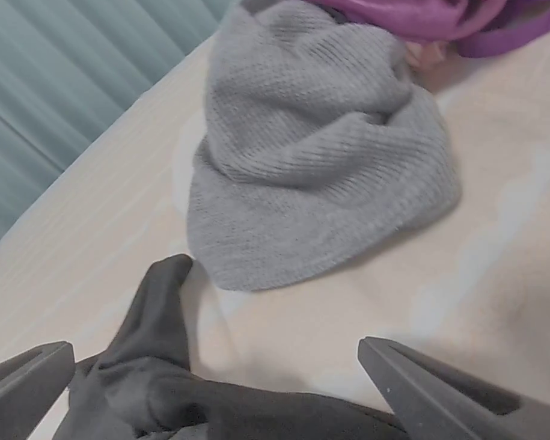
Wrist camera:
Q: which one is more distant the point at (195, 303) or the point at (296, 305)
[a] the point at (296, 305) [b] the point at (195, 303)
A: [b] the point at (195, 303)
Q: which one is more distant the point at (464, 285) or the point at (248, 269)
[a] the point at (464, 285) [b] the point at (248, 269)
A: [b] the point at (248, 269)
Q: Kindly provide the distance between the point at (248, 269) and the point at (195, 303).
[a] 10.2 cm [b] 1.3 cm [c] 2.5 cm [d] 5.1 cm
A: [d] 5.1 cm
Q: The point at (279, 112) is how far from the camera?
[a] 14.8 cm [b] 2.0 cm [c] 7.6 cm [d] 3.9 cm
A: [a] 14.8 cm
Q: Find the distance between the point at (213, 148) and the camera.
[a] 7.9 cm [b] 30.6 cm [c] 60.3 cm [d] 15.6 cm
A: [d] 15.6 cm
